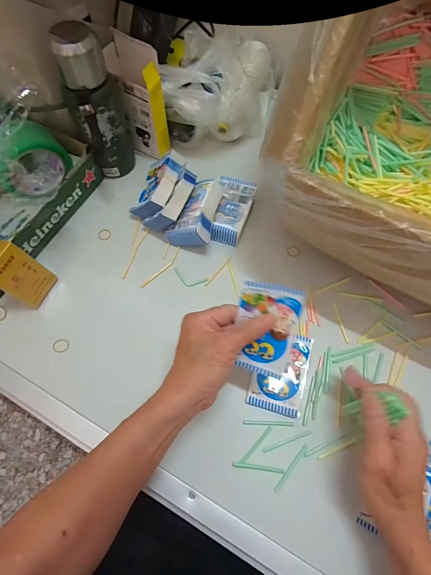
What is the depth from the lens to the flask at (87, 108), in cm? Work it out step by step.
Edges: (63, 20), (125, 175)
True size parallel to the image plane ≈ 24.7 cm
Apparent size = √((125 − 63)² + (175 − 20)²) = 167 px
Focal length ≈ 310 px
Depth = focal length × true size / apparent size = 310 × 24.7 / 167 = 45.9 cm
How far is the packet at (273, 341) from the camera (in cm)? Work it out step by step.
Edges: (276, 285), (254, 371)
True size parallel to the image plane ≈ 9.6 cm
Apparent size = √((276 − 254)² + (371 − 285)²) = 89 px
Depth = focal length × true size / apparent size = 310 × 9.6 / 89 = 33.4 cm
